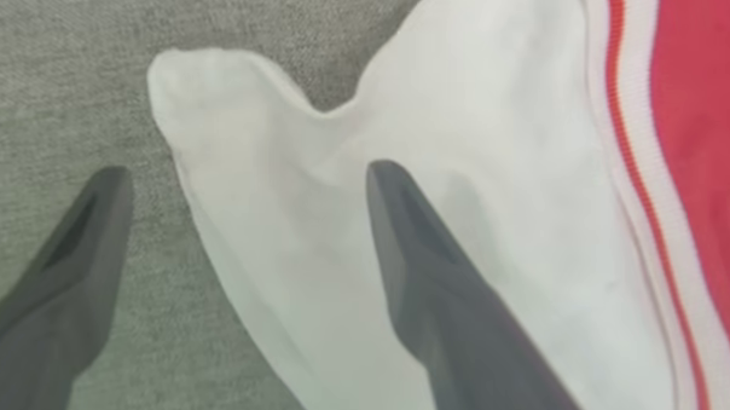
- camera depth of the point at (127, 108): 0.121m
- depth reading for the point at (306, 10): 0.130m
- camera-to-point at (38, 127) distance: 0.116m
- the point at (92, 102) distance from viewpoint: 0.119m
